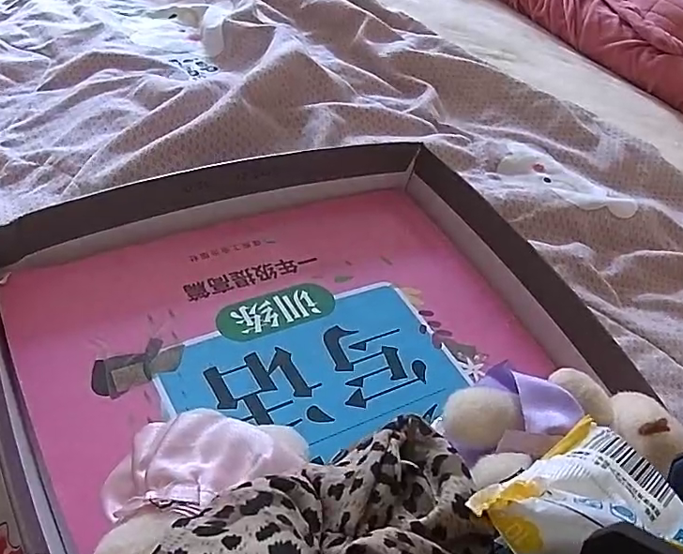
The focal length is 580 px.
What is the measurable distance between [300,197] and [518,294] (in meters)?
0.113

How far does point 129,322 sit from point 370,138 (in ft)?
0.665

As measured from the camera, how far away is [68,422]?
17.7 centimetres

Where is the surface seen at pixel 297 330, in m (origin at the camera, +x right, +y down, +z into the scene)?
(-0.017, 0.021, 0.228)

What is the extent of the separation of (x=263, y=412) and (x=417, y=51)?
357 millimetres

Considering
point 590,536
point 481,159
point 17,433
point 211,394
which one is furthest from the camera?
point 481,159

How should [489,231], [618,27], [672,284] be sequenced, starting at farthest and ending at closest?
1. [618,27]
2. [672,284]
3. [489,231]

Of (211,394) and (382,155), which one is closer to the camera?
(211,394)

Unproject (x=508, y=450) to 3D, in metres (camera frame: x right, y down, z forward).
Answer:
(0.047, 0.046, 0.149)

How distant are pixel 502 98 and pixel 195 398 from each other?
1.162 feet

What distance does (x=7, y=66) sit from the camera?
0.379 meters

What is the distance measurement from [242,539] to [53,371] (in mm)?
128

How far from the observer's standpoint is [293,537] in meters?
0.097

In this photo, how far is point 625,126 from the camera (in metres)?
0.524

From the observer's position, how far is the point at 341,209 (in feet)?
0.945

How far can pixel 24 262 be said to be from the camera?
0.212m

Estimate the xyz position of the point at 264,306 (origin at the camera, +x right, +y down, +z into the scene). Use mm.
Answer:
(-31, 12, 233)

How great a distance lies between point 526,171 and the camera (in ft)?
1.237

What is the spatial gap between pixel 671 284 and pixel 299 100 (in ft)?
0.838

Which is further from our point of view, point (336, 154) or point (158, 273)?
point (336, 154)

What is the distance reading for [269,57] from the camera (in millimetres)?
361

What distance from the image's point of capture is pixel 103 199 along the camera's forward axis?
0.226 m
